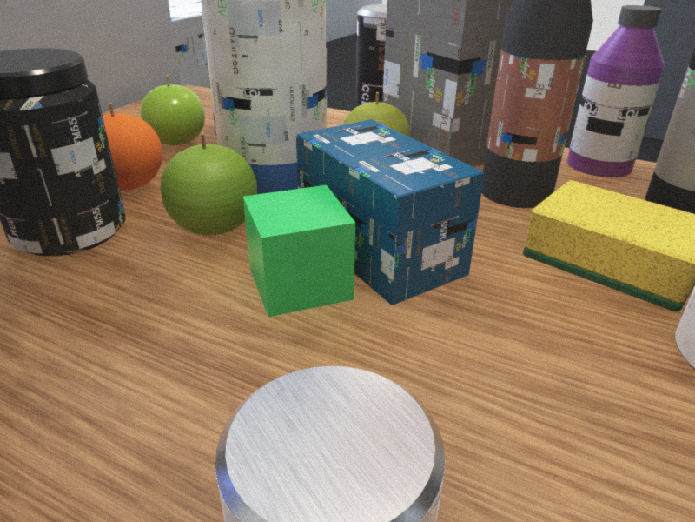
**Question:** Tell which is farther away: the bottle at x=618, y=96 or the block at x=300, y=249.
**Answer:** The bottle

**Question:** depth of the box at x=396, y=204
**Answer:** 29.7 cm

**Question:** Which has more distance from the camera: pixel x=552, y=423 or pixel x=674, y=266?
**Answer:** Pixel x=674, y=266

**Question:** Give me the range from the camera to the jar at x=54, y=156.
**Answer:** 33.8 cm

